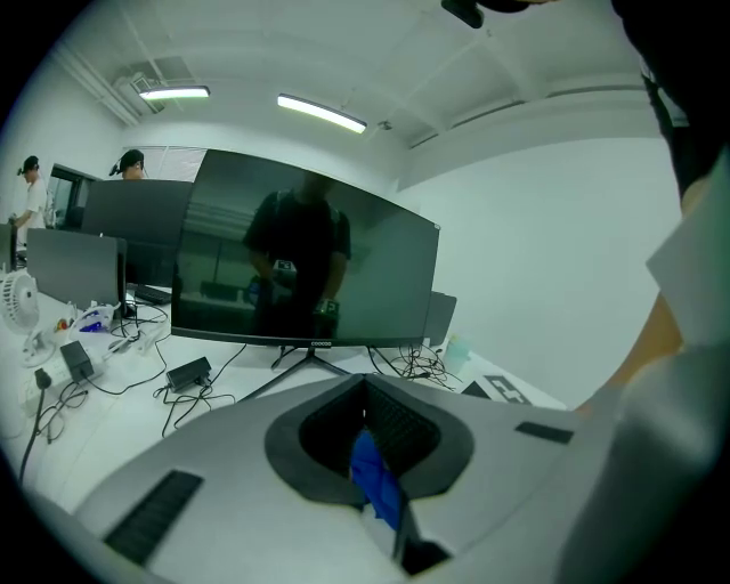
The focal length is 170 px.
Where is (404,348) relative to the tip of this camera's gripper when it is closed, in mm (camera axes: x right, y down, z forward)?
(148, 171, 535)

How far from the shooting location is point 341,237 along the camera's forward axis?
34.7 cm

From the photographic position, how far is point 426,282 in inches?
18.74

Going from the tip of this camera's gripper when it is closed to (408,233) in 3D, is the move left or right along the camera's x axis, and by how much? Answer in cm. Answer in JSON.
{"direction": "right", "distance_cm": 10.8}

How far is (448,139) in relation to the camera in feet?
6.10

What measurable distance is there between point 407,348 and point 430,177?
248.8cm

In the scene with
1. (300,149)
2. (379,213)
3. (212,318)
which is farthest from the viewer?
(300,149)

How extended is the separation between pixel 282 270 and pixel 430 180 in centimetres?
260.3

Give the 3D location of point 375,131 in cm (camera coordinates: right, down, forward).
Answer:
(16.8, -235.1, 199.3)

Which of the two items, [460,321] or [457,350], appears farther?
[460,321]

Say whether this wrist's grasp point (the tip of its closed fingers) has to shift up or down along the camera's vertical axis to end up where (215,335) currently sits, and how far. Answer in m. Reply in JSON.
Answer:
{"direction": "down", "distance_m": 0.030}

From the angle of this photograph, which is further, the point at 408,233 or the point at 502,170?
the point at 502,170

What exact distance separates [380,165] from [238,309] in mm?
3331

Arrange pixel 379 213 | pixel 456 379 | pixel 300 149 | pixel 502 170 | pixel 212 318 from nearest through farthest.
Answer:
pixel 212 318
pixel 379 213
pixel 456 379
pixel 502 170
pixel 300 149

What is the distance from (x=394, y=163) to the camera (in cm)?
273.9

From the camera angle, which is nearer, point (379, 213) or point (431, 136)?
point (379, 213)

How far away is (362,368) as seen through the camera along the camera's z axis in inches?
16.46

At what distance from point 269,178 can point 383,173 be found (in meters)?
3.14

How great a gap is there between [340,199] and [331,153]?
9.435 ft

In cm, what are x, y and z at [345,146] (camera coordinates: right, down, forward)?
(-32.1, -240.4, 235.3)

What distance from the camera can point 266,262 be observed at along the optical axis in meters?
0.29

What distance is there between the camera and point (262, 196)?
268mm

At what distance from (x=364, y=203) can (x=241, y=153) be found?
0.28m

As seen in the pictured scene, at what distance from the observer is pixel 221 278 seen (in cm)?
25.5

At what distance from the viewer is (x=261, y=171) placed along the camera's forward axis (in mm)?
259

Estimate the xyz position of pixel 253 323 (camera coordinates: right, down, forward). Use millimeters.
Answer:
(-208, 61, 289)

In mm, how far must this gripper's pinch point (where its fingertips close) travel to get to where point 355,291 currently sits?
274
